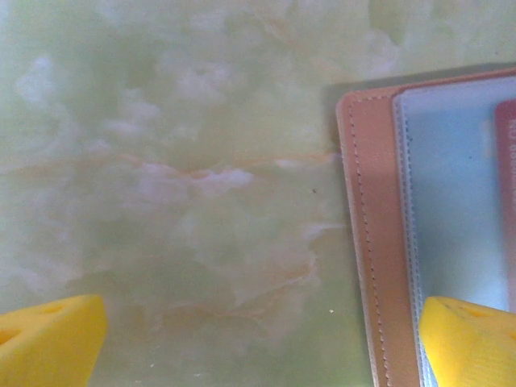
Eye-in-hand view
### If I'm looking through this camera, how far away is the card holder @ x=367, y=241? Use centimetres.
10.1 cm

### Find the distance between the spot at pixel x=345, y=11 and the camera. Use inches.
3.9 in

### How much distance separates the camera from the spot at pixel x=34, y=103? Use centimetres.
9.6 cm

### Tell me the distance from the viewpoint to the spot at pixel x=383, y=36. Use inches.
3.9 in

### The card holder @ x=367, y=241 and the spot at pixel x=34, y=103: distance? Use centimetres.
11.2 cm

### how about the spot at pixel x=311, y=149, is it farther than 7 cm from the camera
yes

